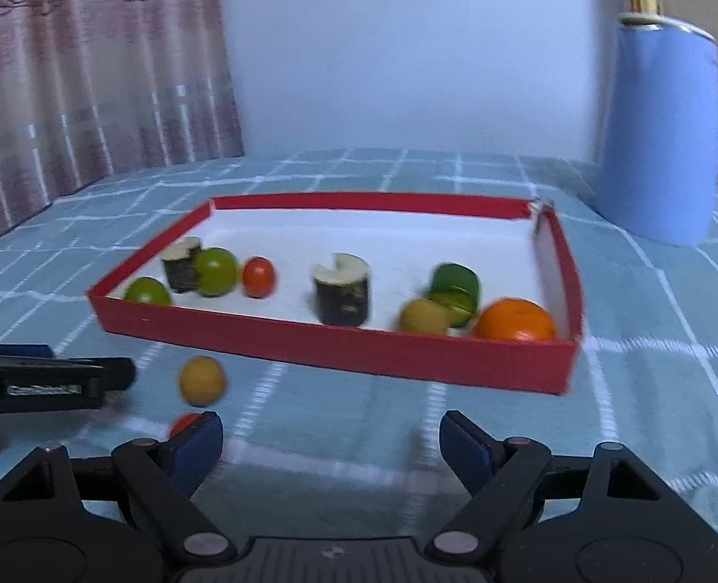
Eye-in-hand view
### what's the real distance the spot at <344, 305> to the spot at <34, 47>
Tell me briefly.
Around 1.172 metres.

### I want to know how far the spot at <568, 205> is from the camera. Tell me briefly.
Maybe 0.436 metres.

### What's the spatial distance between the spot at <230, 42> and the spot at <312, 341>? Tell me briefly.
About 1.391 metres apart.

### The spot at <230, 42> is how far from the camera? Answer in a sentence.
It's roughly 1.224 metres from the lens.

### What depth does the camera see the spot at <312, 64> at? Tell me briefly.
Roughly 1.147 metres.

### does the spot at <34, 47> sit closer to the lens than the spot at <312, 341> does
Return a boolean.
false

